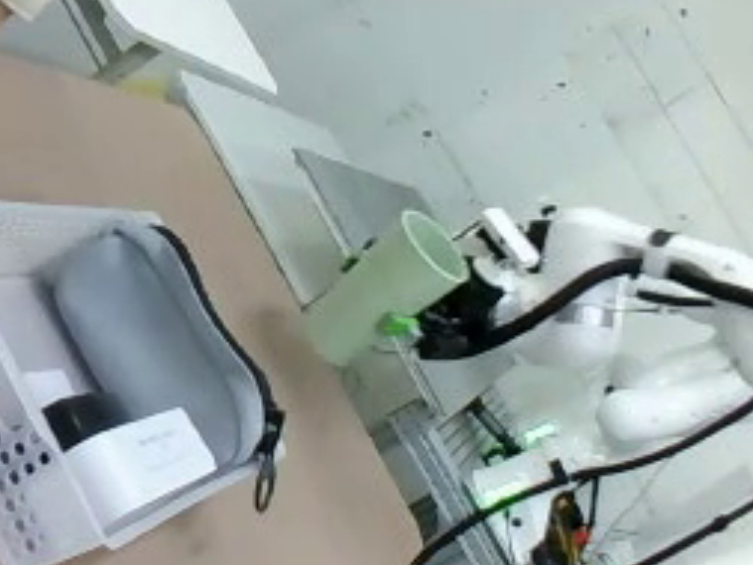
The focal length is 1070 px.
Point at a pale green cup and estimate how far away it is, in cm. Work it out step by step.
Pixel: (412, 266)
Opposite edges: (354, 263), (405, 314)
Size in pixels = √((405 - 354)² + (314 - 263)²) = 72 px
Physical size ≈ 7.8 cm
Distance = focal length × physical size / size in pixels = 1070 × 7.8 / 72 = 115.9 cm
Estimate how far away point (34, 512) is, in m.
0.573
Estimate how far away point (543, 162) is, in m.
3.559
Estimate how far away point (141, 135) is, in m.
1.095
